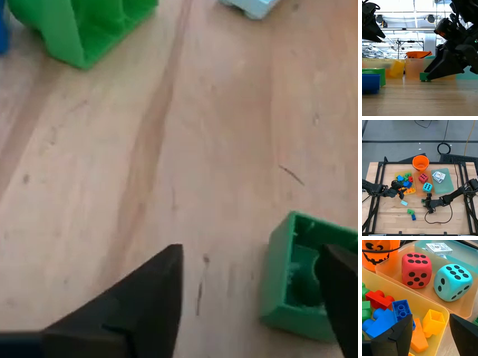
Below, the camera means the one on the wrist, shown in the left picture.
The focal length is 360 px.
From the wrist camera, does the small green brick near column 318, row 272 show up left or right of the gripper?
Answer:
Right
